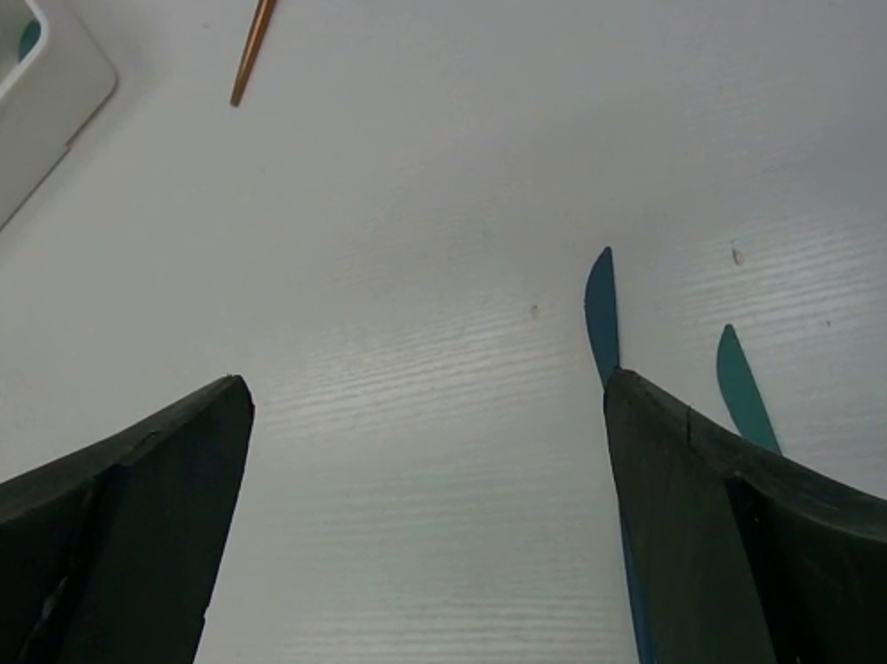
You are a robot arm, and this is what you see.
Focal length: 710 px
Query: Exercise: find the lateral displacement from the fingertips to the blue knife at (600, 304). (Unit: mm) Positive means right.
Result: 74
Query: if the hand moves 71 millimetres straight ahead, does it still fall short of the blue knife at (600, 304)
Result: Yes
